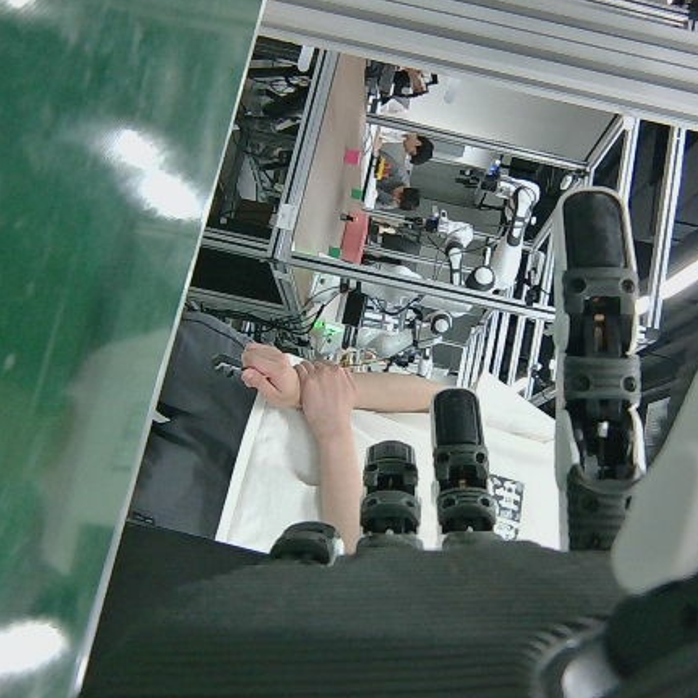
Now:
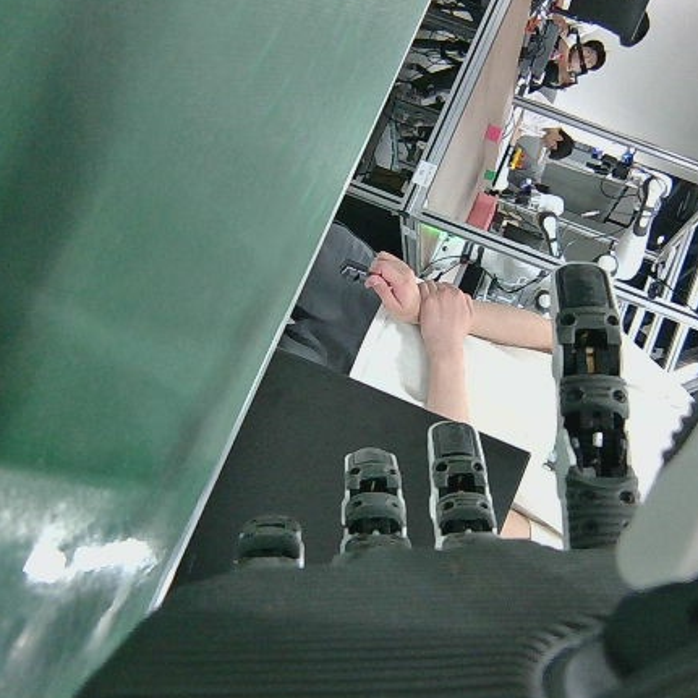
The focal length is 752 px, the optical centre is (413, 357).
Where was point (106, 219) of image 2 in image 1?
out of view
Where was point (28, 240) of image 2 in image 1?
out of view
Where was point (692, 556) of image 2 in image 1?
on the gripper
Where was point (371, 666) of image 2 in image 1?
on the gripper
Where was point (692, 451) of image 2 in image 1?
on the gripper
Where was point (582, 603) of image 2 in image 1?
on the gripper
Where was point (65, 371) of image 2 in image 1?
out of view
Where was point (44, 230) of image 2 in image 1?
out of view
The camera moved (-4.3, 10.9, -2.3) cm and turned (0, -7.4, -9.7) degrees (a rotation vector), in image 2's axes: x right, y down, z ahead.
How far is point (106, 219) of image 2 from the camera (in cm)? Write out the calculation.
In image 1: out of view, so can't triangulate
Depth by eye ≈ 14.2 cm
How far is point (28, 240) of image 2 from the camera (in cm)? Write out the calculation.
In image 1: out of view, so can't triangulate
Depth by eye ≈ 12.3 cm
